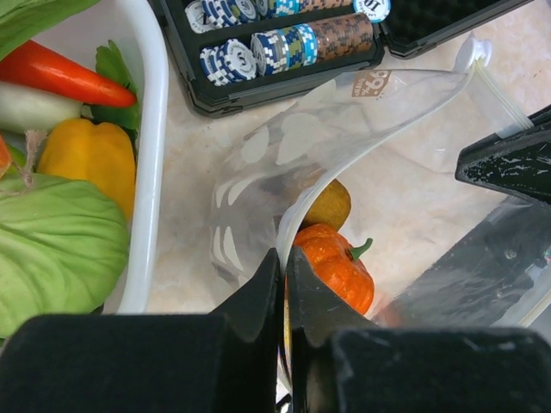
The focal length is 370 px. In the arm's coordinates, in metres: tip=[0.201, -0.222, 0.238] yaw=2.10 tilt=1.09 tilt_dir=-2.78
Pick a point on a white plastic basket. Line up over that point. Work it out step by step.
White plastic basket: pixel (120, 21)
Going straight down, the gripper lands at: (214, 268)
Offset right in the image ~ -0.083 m
Offset up in the image ~ 0.147 m
Image right, in the arm's axes = (cos(yaw), sin(yaw)) = (cos(2.10), sin(2.10)) = (-0.505, 0.863)
Image up, in the arm's axes = (-sin(yaw), cos(yaw)) = (-0.863, -0.505)
Move = offset right * image right + offset up * image up = -0.083 * (-0.505, 0.863) + 0.147 * (-0.863, -0.505) = (-0.085, -0.146) m
Target = tip + move = (0.201, -0.222) + (-0.085, -0.146) = (0.116, -0.368) m
Length of the move = sqrt((-0.085)**2 + (-0.146)**2) = 0.169 m
Lined up to begin with (within 0.02 m)? 0.169 >= 0.02, so no
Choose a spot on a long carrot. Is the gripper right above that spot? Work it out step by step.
Long carrot: pixel (34, 68)
Going straight down, the gripper lands at: (214, 268)
Offset right in the image ~ -0.141 m
Offset up in the image ~ 0.131 m
Image right, in the arm's axes = (cos(yaw), sin(yaw)) = (cos(2.10), sin(2.10)) = (-0.505, 0.863)
Image up, in the arm's axes = (-sin(yaw), cos(yaw)) = (-0.863, -0.505)
Move = offset right * image right + offset up * image up = -0.141 * (-0.505, 0.863) + 0.131 * (-0.863, -0.505) = (-0.042, -0.188) m
Target = tip + move = (0.201, -0.222) + (-0.042, -0.188) = (0.159, -0.410) m
Length of the move = sqrt((-0.042)**2 + (-0.188)**2) = 0.193 m
Lined up (within 0.02 m)? 0.193 >= 0.02, so no
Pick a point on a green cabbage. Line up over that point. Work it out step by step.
Green cabbage: pixel (27, 254)
Going straight down, the gripper lands at: (214, 268)
Offset right in the image ~ -0.114 m
Offset up in the image ~ 0.002 m
Image right, in the arm's axes = (cos(yaw), sin(yaw)) = (cos(2.10), sin(2.10)) = (-0.505, 0.863)
Image up, in the arm's axes = (-sin(yaw), cos(yaw)) = (-0.863, -0.505)
Move = offset right * image right + offset up * image up = -0.114 * (-0.505, 0.863) + 0.002 * (-0.863, -0.505) = (0.056, -0.099) m
Target = tip + move = (0.201, -0.222) + (0.056, -0.099) = (0.257, -0.321) m
Length of the move = sqrt(0.056**2 + (-0.099)**2) = 0.114 m
Lined up to begin with (within 0.02 m)? 0.114 >= 0.02, so no
